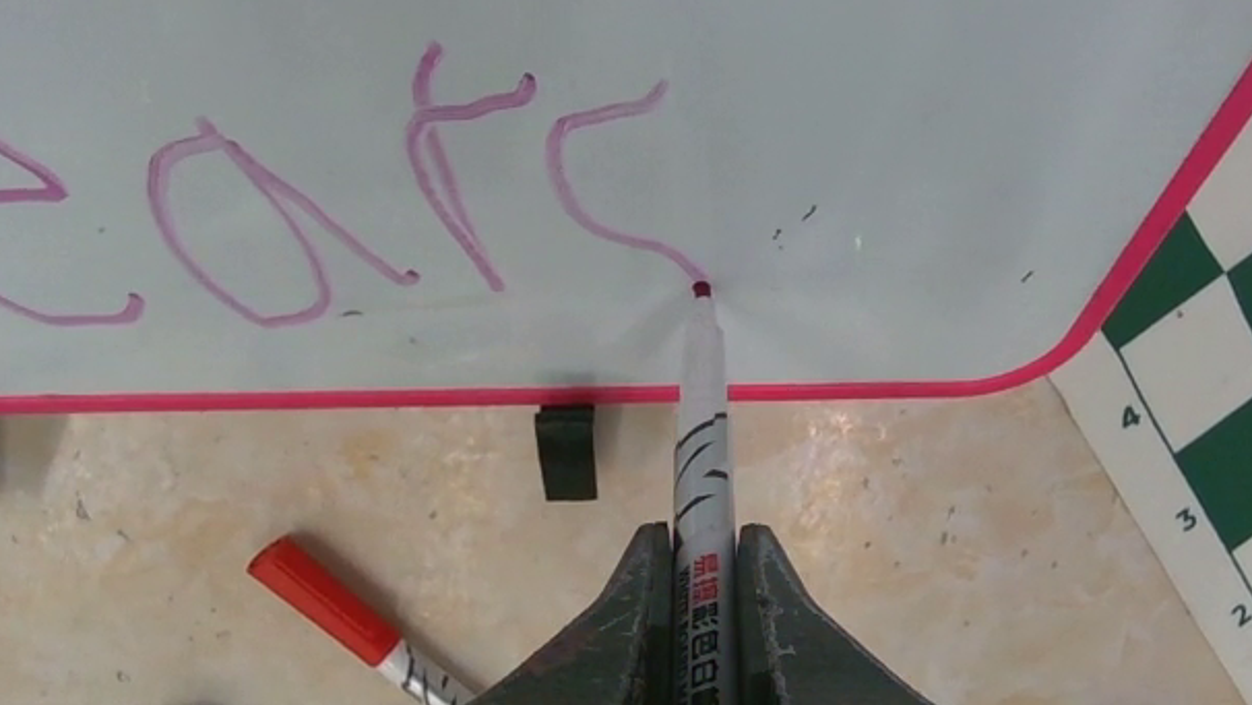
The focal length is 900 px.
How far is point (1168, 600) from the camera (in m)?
0.263
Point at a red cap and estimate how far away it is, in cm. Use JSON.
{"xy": [284, 567], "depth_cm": 22.2}
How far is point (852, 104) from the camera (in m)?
0.143
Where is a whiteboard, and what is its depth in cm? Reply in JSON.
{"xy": [302, 158], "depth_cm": 14.4}
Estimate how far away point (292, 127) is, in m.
0.139
